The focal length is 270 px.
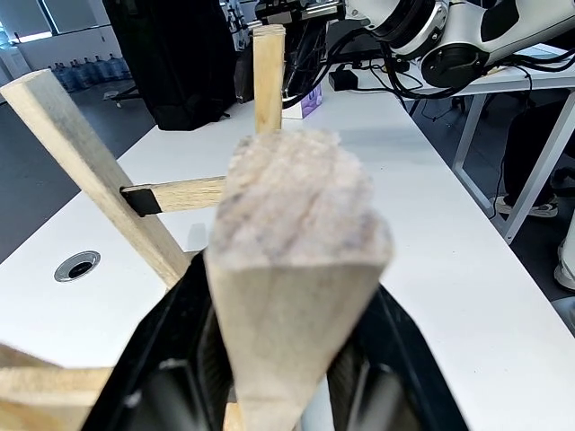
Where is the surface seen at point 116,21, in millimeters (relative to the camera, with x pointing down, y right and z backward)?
(-461, -382, -598)

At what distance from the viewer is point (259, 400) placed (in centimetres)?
7.4

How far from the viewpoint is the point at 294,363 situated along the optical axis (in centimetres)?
6.2

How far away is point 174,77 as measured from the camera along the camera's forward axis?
67.0 cm

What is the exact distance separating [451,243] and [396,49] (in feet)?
0.823

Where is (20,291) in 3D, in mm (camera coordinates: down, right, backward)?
(85, -366, -367)

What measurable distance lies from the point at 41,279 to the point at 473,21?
649 mm

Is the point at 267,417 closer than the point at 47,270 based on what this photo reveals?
Yes

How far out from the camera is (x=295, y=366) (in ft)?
0.205

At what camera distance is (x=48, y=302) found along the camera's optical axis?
0.348 m

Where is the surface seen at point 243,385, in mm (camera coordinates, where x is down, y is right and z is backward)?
(39, -11, -68)

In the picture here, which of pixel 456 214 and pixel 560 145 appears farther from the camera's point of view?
pixel 560 145

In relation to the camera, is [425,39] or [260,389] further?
[425,39]

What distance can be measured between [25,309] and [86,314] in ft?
0.306

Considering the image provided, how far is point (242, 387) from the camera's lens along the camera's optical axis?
0.069 m

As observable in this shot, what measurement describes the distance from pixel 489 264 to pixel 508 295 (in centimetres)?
4.5

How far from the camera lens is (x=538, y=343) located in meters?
0.247

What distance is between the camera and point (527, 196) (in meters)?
1.045

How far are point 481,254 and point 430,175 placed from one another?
0.189 m

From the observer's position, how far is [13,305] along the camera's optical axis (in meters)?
0.349

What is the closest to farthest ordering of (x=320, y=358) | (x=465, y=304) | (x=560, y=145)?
(x=320, y=358), (x=465, y=304), (x=560, y=145)

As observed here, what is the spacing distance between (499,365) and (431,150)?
420 mm

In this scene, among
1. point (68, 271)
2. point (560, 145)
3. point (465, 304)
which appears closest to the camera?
point (465, 304)
